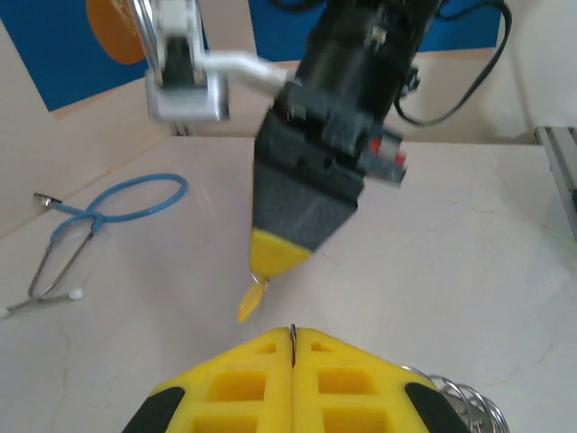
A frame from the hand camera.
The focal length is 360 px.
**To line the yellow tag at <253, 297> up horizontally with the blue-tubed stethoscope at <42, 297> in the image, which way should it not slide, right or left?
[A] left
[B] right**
B

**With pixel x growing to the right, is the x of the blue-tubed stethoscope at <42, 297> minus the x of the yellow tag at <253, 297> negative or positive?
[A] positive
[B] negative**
B

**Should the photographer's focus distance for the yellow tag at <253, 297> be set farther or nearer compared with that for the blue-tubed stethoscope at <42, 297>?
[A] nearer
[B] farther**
A

